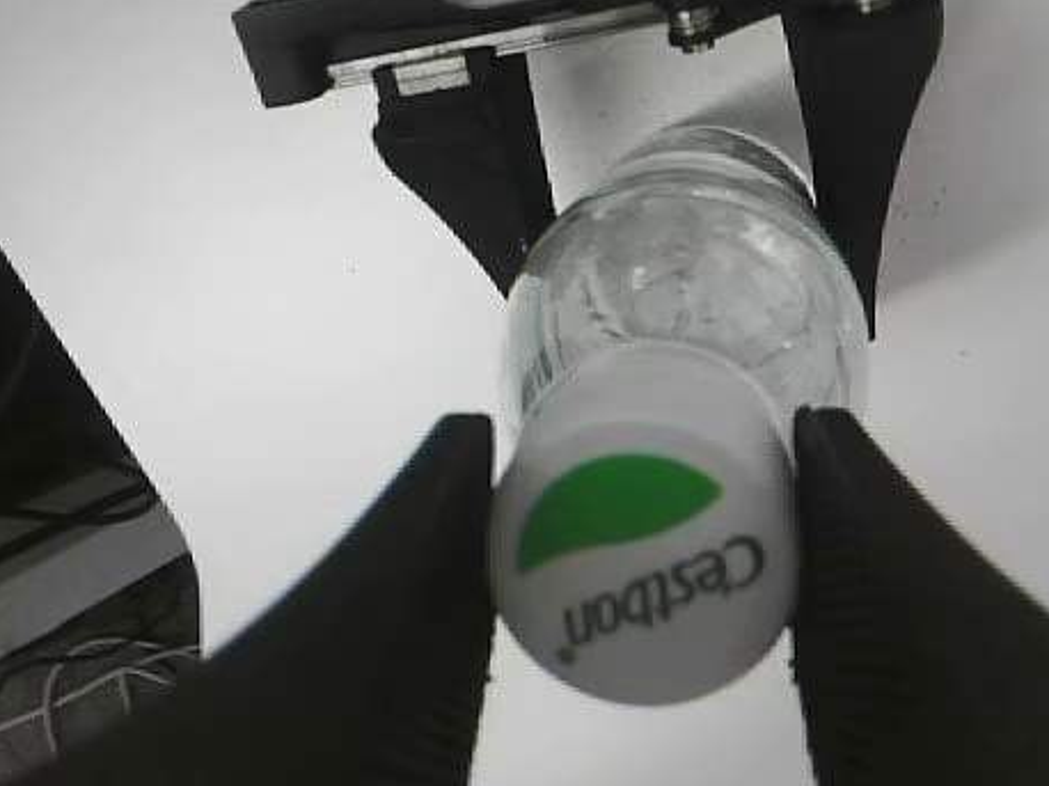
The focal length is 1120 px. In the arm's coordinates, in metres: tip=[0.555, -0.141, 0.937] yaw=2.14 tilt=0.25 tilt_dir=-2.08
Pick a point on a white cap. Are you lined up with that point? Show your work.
White cap: at (642, 553)
Going straight down, the gripper lands at: (647, 504)
Error right in the image ≈ 0.001 m
Error up in the image ≈ 0.004 m
Image right, in the arm's axes = (cos(yaw), sin(yaw)) = (cos(2.14), sin(2.14)) = (-0.539, 0.842)
Image up, in the arm's axes = (-sin(yaw), cos(yaw)) = (-0.842, -0.539)
Move = error right × image right + error up × image up = 0.001 × (-0.539, 0.842) + 0.004 × (-0.842, -0.539) = (-0.004, -0.001) m
Target = tip + move = (0.555, -0.141) + (-0.004, -0.001) = (0.551, -0.142) m
Length of the move = √((-0.004)² + (-0.001)²) = 0.004 m
Lined up (within 0.02 m)? 0.004 < 0.02, so yes
